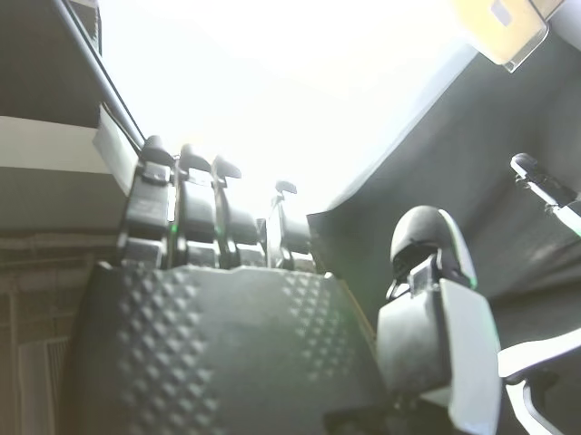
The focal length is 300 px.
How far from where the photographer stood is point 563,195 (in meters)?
0.48

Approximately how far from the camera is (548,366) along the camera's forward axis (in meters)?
0.60

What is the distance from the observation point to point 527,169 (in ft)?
1.66
